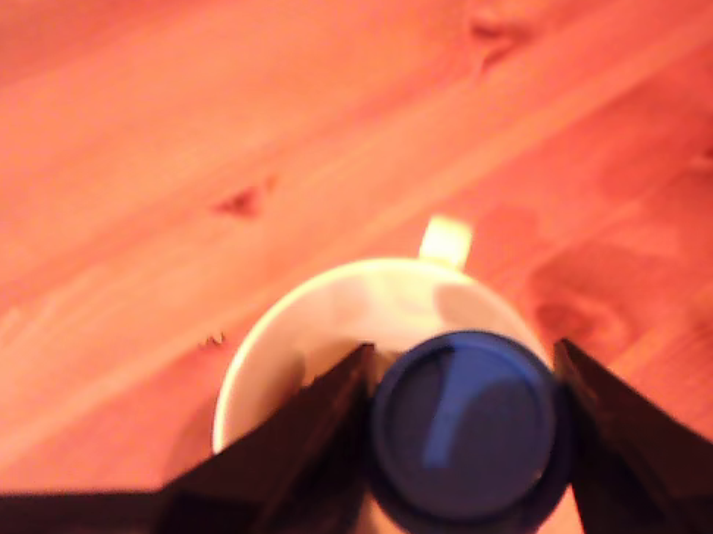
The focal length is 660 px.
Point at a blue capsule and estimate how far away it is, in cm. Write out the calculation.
Location: (465, 440)
Opposite edges: (367, 445), (571, 445)
Size in the image = 571 - 367 = 204 px
Actual size ≈ 3.4 cm
Depth = focal length × actual size / size in the image = 660 × 3.4 / 204 = 11.0 cm
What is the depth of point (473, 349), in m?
0.12
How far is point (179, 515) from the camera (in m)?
0.06
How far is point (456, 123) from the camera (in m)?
0.30
